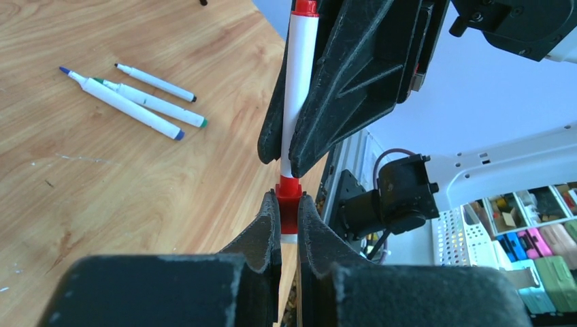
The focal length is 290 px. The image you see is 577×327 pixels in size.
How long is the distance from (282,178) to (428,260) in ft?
2.18

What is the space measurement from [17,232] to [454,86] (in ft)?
2.27

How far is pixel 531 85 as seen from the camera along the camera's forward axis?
559mm

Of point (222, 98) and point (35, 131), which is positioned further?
point (222, 98)

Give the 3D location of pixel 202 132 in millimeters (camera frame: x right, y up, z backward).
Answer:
(-103, 38, -332)

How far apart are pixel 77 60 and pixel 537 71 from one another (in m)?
0.71

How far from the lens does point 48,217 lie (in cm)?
20.0

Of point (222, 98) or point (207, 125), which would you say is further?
point (222, 98)

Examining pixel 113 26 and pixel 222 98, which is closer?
pixel 113 26

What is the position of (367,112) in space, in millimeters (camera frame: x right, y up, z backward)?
(38, 28, -152)

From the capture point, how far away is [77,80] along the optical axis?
0.809 feet

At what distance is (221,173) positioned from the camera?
1.079ft

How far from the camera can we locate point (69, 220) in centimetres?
20.8

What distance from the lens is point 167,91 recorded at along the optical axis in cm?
31.8

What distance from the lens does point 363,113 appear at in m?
0.15

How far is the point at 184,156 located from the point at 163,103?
0.06 m

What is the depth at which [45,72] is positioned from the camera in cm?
23.6
